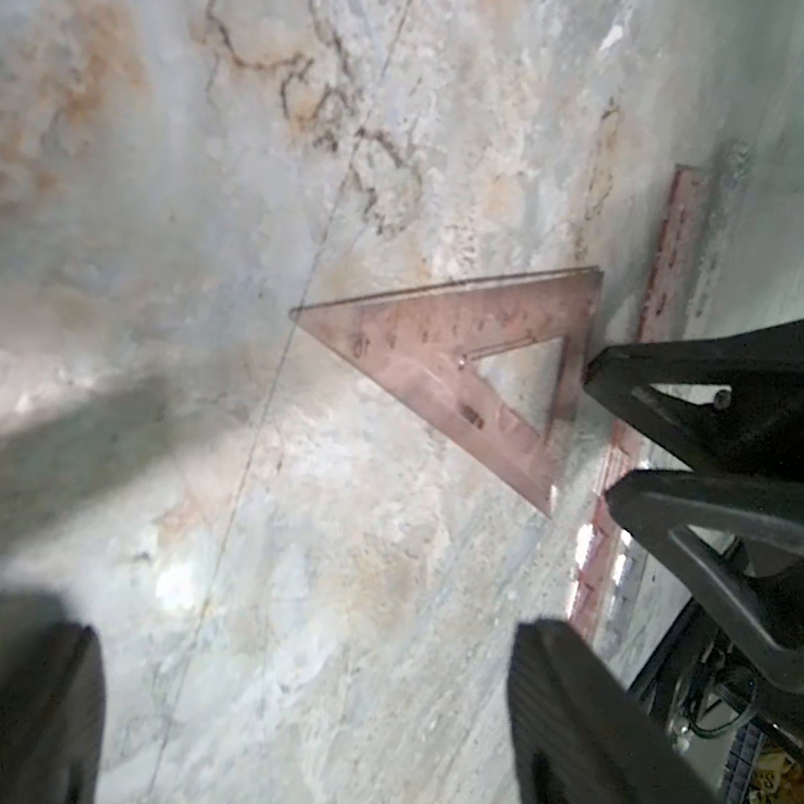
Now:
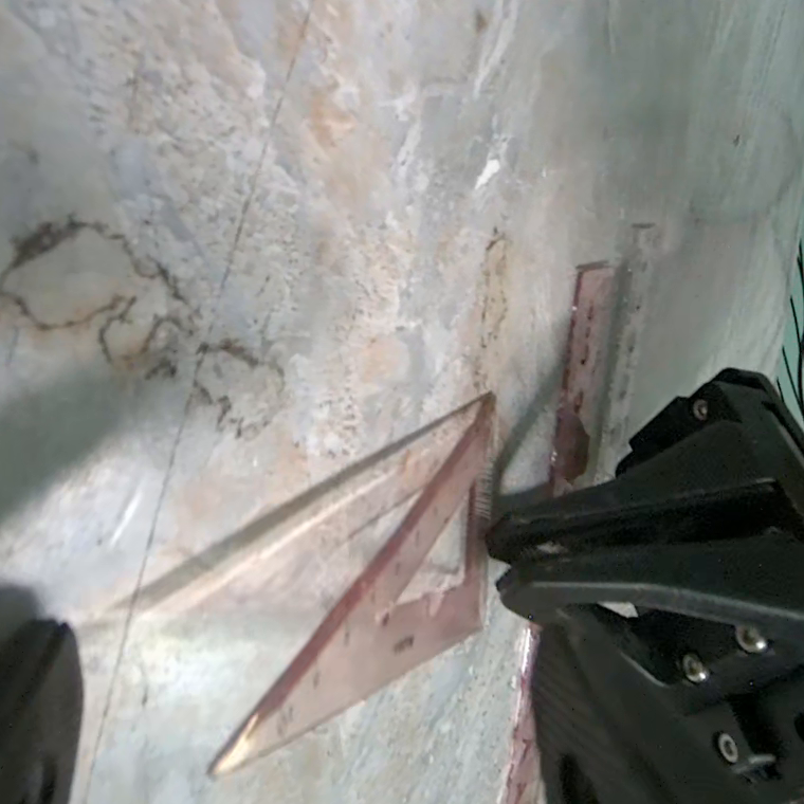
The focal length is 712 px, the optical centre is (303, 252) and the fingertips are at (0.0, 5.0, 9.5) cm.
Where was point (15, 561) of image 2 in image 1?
[195, 287]
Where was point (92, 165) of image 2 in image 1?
out of view
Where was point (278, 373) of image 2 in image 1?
[417, 181]
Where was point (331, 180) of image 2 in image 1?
out of view
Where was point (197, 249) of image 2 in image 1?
[366, 28]
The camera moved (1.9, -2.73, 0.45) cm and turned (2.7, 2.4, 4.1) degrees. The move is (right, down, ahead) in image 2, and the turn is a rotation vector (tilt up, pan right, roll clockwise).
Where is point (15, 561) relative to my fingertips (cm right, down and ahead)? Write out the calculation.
Match in image 1: (195, 287)
Lens distortion: small
Without the rotation = (195, 287) rotated by (-2.7, -2.4, -4.1) degrees = (168, 330)
Shift in y = 330 - 561 = -231 px
Pixels from centre = 330 - 252 = 78 px
Depth = (focal length * move down - pixels from centre * move ahead) / shift = (712 * (-2.73) - 78 * 0.45) / (-231) = (-1943.76 - 35.1) / (-231) = -1978.86 / (-231) = 8.6 cm
Right of the camera ~ -3.5 cm
Down from the camera ~ 3.5 cm
Offset = (right, down, depth) - fingertips = (-3.5, 3.5, 8.6) - (0.0, 5.0, 9.5) = (-3.5, -1.5, -0.9) cm
Between the fingers? no
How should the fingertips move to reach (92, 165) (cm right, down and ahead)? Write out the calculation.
Match in image 1: out of view, so can't triangulate
Depth by eye ~ 9.2 cm
Right of the camera = (x - centre x) * depth / focal length = (92 - 303) * 9.2 / 712 = -2.7 cm
Down from the camera = (y - centre y) * depth / focal length = (165 - 252) * 9.2 / 712 = -1.1 cm
Offset = (right, down, depth) - fingertips = (-2.7, -1.1, 9.2) - (0.0, 5.0, 9.5) = (-2.7, -6.1, -0.3) cm
Between the fingers? no
